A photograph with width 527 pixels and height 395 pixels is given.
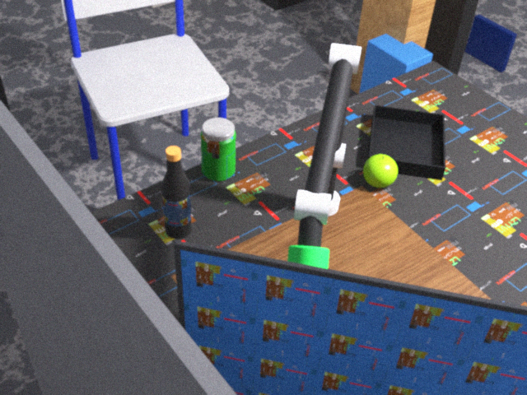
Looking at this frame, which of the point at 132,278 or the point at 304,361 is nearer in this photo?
the point at 132,278

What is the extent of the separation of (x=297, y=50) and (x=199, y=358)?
2.830 meters

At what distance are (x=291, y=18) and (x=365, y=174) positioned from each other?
208.1cm

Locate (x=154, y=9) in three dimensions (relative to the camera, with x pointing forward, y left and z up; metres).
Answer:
(3.531, 0.570, 0.983)

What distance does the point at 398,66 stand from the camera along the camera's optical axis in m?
2.621

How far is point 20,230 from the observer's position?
3.410 feet

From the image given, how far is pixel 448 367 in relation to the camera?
0.937 metres

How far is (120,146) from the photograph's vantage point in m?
2.711

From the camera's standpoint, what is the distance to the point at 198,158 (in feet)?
8.779

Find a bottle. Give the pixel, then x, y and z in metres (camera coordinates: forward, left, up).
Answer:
[176,197], at (1.420, 0.183, 0.001)

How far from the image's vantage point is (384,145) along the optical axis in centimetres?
177.7

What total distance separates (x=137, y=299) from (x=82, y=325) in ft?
1.051

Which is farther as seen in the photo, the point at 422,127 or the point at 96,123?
the point at 96,123

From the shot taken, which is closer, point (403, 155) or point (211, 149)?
point (211, 149)

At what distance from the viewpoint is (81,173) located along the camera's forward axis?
2584 mm

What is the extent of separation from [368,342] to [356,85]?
2222mm

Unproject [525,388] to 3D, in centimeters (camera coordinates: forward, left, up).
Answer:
(93.2, -36.2, -26.4)

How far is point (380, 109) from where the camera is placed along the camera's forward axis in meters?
1.843
